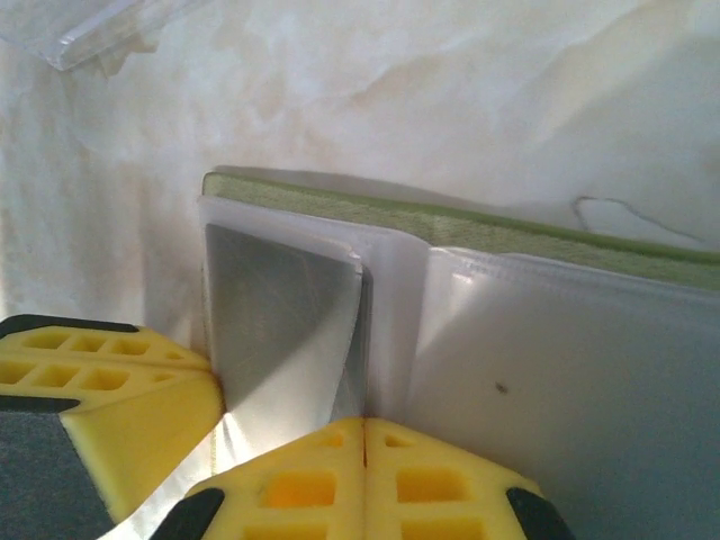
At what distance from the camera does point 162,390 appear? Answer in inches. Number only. 4.6
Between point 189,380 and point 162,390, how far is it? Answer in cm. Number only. 0.8
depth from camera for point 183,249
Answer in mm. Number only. 144
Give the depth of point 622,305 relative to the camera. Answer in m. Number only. 0.066
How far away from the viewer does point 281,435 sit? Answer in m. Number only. 0.120
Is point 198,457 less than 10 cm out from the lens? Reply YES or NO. NO
